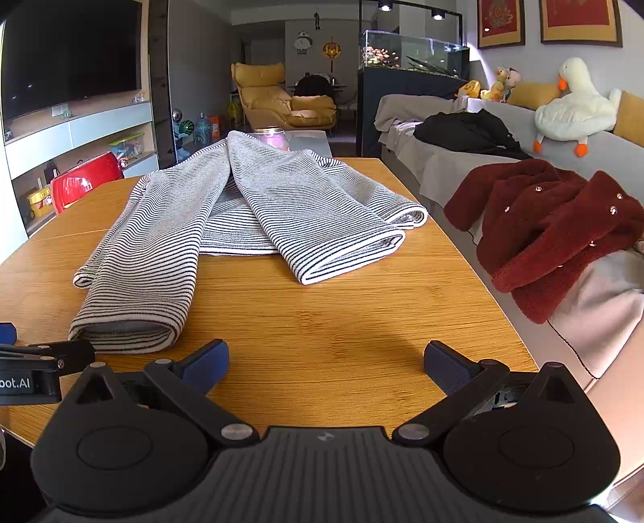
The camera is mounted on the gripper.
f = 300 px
Check whether the distance from the camera to point (x=168, y=231) is below 10 centimeters. nope
How far is point (x=120, y=58) beyond the fuzzy red jacket at pixel (x=556, y=233) as seen from the camera? 113.0 centimeters
Does point (x=111, y=339) fall at a range of less than 28 centimeters from the camera? yep
From this vantage point, how far off is point (x=397, y=400)? 13.2 centimeters
